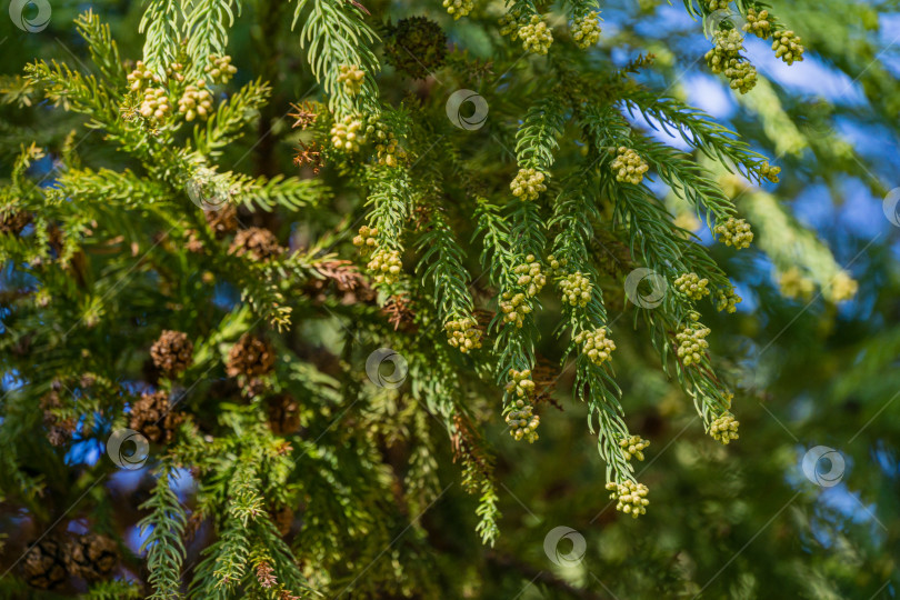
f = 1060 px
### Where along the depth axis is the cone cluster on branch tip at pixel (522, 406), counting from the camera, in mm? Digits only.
358

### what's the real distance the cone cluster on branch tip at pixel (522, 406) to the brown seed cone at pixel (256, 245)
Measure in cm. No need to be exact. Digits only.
14

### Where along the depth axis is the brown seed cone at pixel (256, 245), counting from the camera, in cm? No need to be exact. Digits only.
43

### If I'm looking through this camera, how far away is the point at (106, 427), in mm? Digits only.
438

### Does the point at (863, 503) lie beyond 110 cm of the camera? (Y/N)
N

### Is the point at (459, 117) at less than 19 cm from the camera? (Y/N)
N

